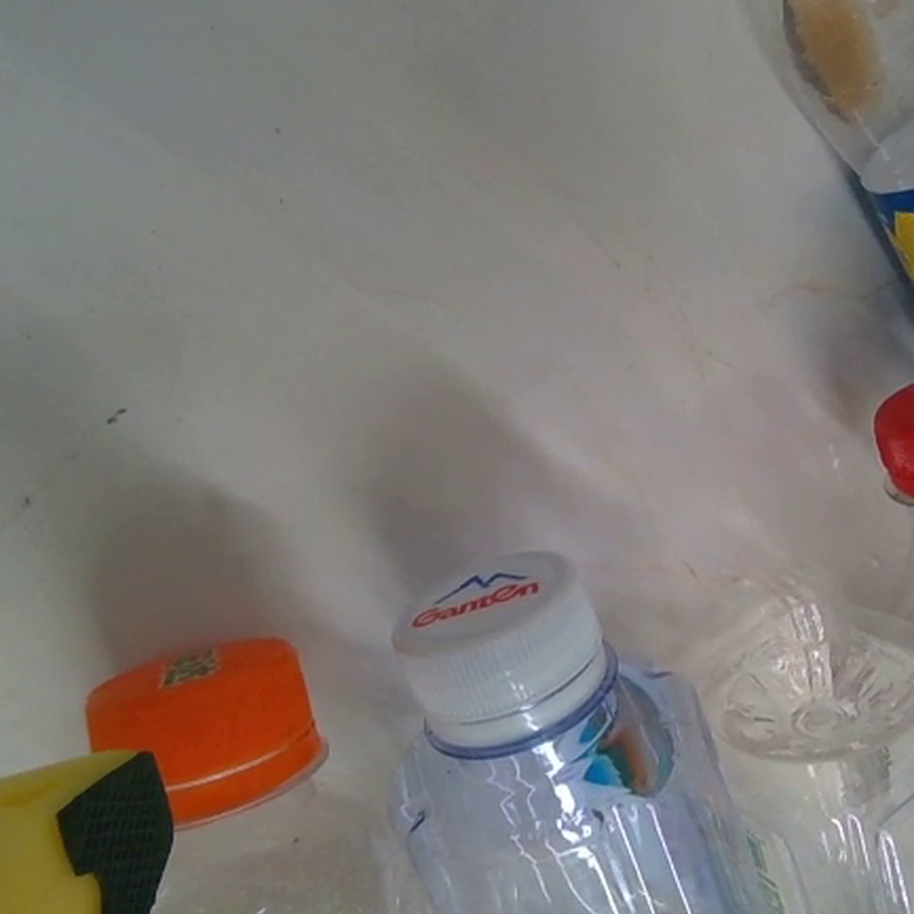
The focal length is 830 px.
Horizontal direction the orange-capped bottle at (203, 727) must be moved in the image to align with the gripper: right.
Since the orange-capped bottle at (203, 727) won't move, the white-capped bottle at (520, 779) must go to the left in the image to meet it.
